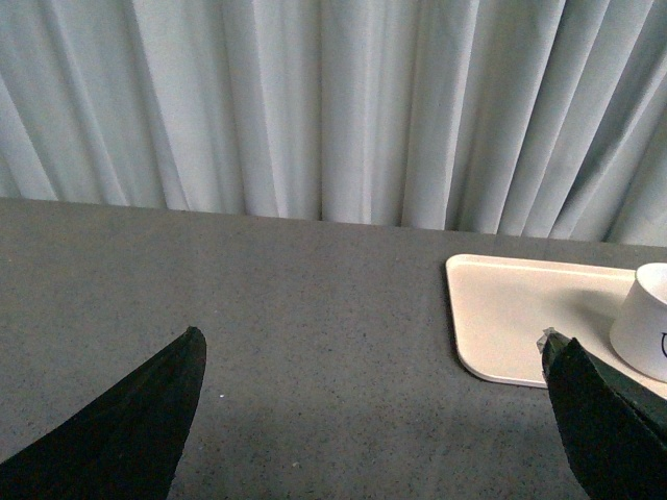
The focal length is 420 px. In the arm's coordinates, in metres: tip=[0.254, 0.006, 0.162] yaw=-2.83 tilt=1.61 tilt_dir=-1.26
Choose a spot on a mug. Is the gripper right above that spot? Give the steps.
Mug: pixel (638, 335)
Spot straight below the gripper: below the picture
Gap right in the picture ≈ 0.278 m
Gap up in the picture ≈ 0.221 m
Picture right, in the arm's axes = (cos(yaw), sin(yaw)) = (cos(-2.83), sin(-2.83)) = (-0.952, -0.307)
Picture up, in the arm's axes = (-sin(yaw), cos(yaw)) = (0.307, -0.952)
Move = gap right × picture right + gap up × picture up = 0.278 × (-0.952, -0.307) + 0.221 × (0.307, -0.952) = (-0.197, -0.296) m
New position = tip + move = (0.254, 0.006) + (-0.197, -0.296) = (0.057, -0.290) m
Distance to move = √((-0.197)² + (-0.296)²) = 0.356 m
Lined up (within 0.02 m)? 0.356 ≥ 0.02, so no
